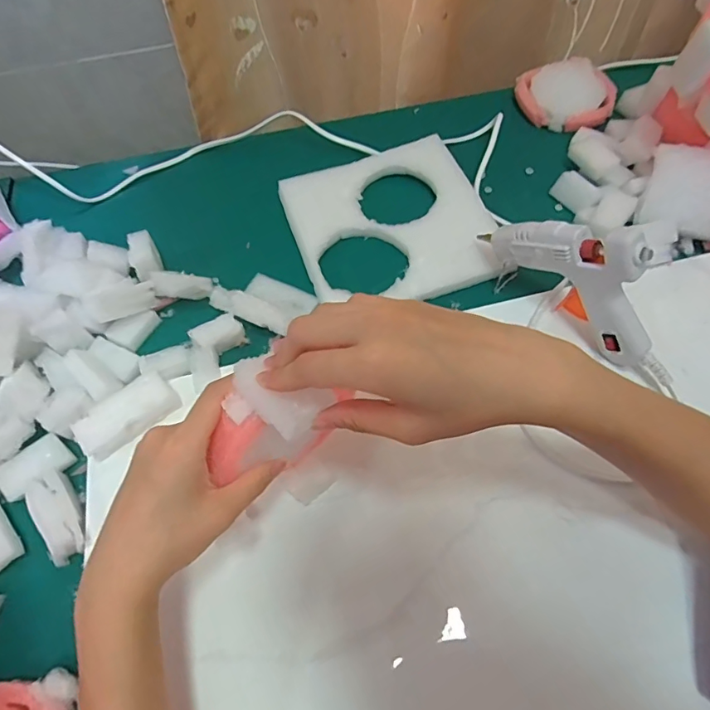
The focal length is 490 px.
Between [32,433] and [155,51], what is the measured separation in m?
0.48

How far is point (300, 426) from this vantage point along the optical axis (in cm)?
24.2

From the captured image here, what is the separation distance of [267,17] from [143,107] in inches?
7.84

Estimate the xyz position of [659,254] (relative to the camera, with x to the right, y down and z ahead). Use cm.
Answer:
(26.5, -8.7, 42.3)

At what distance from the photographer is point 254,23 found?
57.5cm

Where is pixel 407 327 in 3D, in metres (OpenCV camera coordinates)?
(0.022, -0.012, 0.203)

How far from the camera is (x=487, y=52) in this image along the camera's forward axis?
0.67m

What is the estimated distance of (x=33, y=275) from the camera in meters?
0.42

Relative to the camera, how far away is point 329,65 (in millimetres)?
601

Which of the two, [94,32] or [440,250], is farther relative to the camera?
[94,32]

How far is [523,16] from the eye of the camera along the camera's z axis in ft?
2.05

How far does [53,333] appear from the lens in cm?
39.1

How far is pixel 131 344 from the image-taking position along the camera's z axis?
41.2cm

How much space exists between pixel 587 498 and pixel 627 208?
10.64 inches

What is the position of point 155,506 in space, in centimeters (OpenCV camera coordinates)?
(-9.8, 7.4, 23.9)

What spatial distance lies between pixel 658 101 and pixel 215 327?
0.47m

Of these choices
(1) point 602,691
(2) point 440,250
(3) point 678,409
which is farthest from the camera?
(2) point 440,250

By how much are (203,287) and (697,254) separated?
17.25 inches

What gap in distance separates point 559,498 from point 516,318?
147 mm

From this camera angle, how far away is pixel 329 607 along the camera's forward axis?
0.31 metres

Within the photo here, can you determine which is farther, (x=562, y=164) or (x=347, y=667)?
(x=562, y=164)

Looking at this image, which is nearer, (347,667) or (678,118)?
(347,667)

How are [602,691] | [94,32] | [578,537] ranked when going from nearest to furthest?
[602,691] < [578,537] < [94,32]
